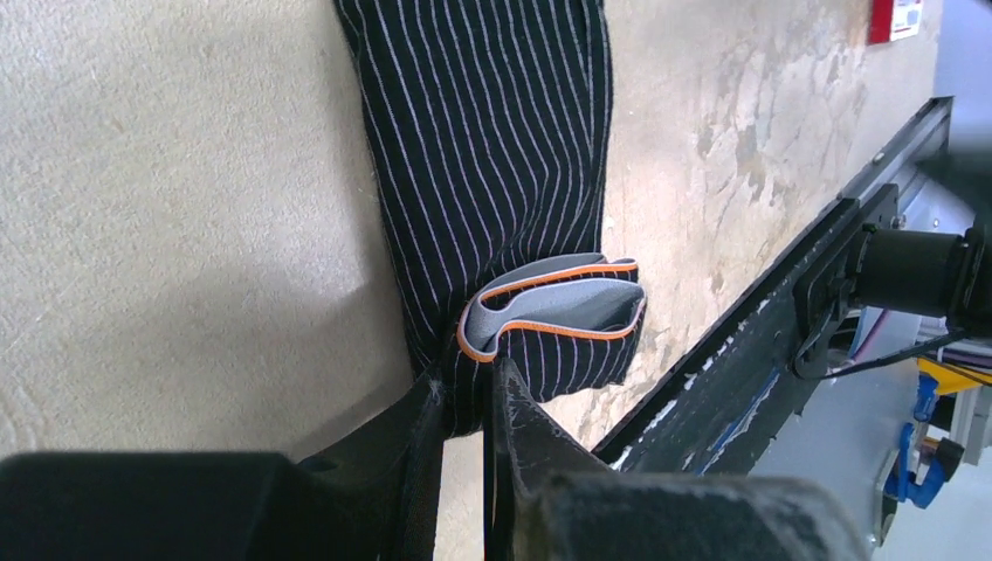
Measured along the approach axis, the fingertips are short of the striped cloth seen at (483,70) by 6.3 cm.
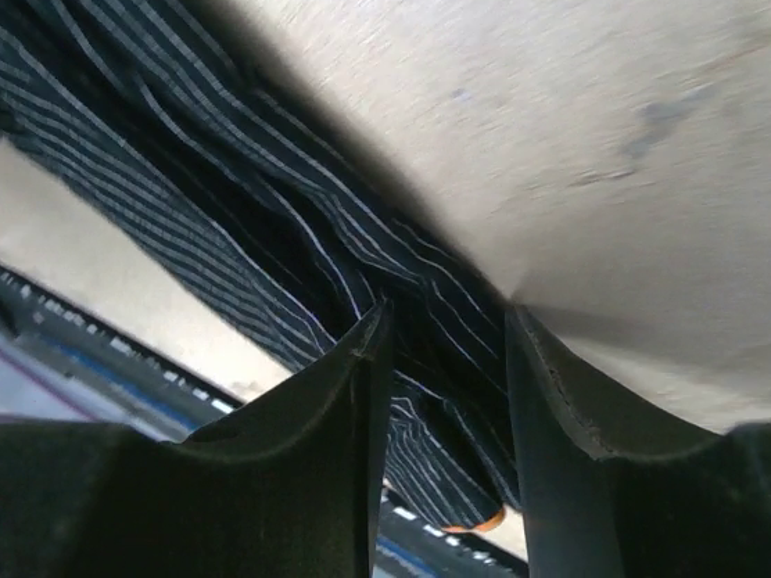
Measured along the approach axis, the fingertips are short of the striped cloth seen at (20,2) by 5.5 cm.
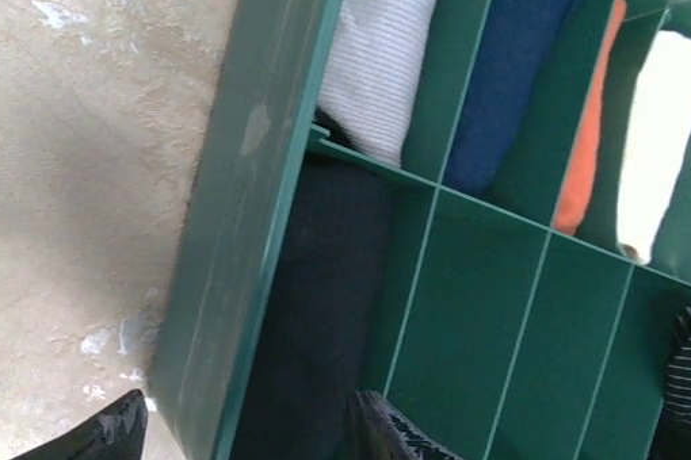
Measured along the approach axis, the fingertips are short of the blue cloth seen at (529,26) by 12.5 cm.
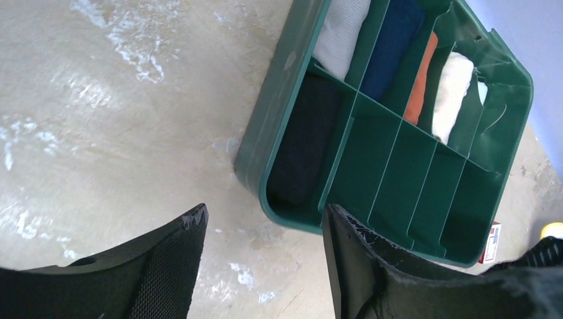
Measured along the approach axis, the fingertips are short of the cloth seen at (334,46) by 14.2 cm.
